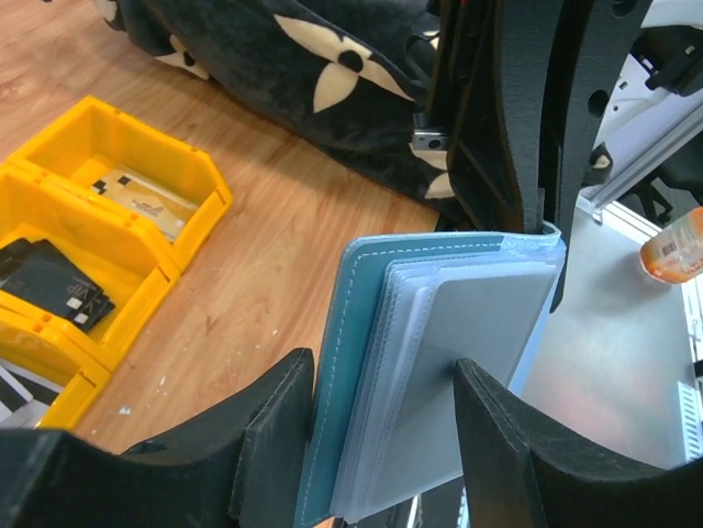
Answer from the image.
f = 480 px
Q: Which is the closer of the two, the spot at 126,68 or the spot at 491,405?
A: The spot at 491,405 is in front.
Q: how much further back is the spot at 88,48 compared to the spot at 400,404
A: By about 48.5 cm.
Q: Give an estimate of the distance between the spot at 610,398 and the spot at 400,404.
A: Straight line: 64.4 cm.
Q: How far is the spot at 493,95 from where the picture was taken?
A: It's about 18.1 cm away.
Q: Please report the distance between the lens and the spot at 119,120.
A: Somewhere near 51.0 cm.
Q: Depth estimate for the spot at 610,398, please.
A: It's about 64.8 cm away.
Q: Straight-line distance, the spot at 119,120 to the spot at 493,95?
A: 45.1 cm
